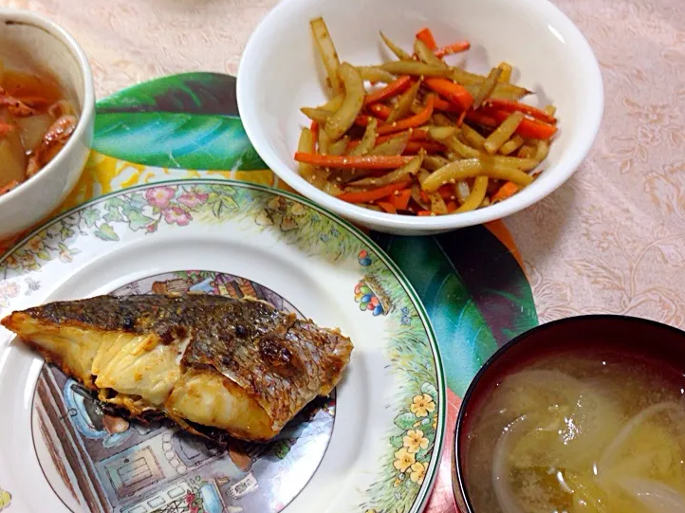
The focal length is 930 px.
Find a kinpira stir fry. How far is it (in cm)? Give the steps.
Location: (420, 131)
Edge pixels: (303, 129), (547, 142)
Span in the image = √((547 − 303)² + (142 − 129)²) = 244 px
True span ≈ 10.3 cm
Distance from the camera = focal length × true span ÷ span in the image = 930 × 10.3 ÷ 244 = 39.3 cm
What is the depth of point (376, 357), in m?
0.347
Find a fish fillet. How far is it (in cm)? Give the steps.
Location: (189, 357)
Edge pixels: (1, 322), (340, 376)
Span in the image = √((340 − 1)² + (376 − 322)²) = 343 px
True span ≈ 12.5 cm
Distance from the camera = focal length × true span ÷ span in the image = 930 × 12.5 ÷ 343 = 33.9 cm
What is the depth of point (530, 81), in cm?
40.4
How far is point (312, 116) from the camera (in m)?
0.397
